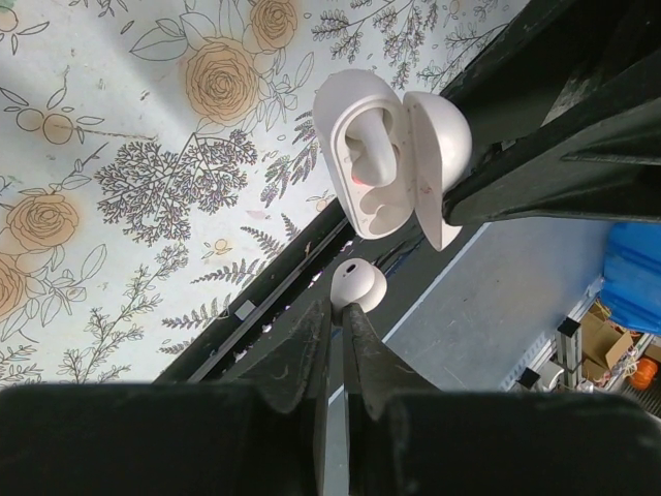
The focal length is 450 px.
Operator: Is the distance from the camera to the spot at 196,59 smaller than the distance from the camera to the spot at 91,373? True or false?
Robot: True.
Operator: Is the spot at 0,58 located more distant from the camera compared to the spot at 298,174? True or false?
Robot: False.
Operator: depth from camera for the spot at 57,214
[centimetres] No need to be exact. Number only.
Robot: 20
Operator: how far the spot at 196,59 from the spot at 0,58
[centimetres] No need to be exact. Number only.
Robot: 8
